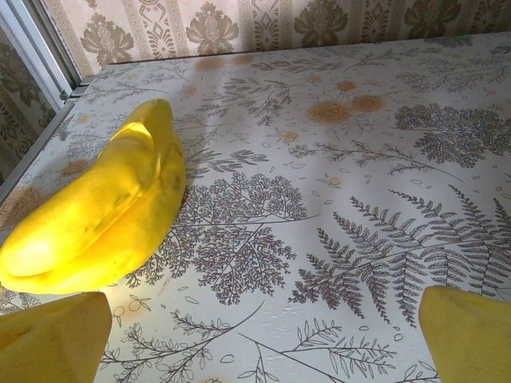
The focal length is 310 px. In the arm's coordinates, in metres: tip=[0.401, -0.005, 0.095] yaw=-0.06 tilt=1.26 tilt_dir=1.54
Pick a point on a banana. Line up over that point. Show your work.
Banana: pixel (65, 227)
Going straight down, the gripper lands at: (276, 381)
Gap right in the picture: about -0.097 m
Gap up in the picture: about 0.053 m
Picture right, in the arm's axes = (cos(yaw), sin(yaw)) = (cos(-0.06), sin(-0.06)) = (0.998, -0.060)
Picture up, in the arm's axes = (-sin(yaw), cos(yaw)) = (0.060, 0.998)
Move = gap right * picture right + gap up * picture up = -0.097 * (0.998, -0.060) + 0.053 * (0.060, 0.998) = (-0.094, 0.059) m
New position = tip + move = (0.401, -0.005) + (-0.094, 0.059) = (0.307, 0.054) m
Length of the move = sqrt((-0.094)^2 + 0.059^2) = 0.111 m
Lined up before moving (within 0.02 m)? 0.111 >= 0.02, so no
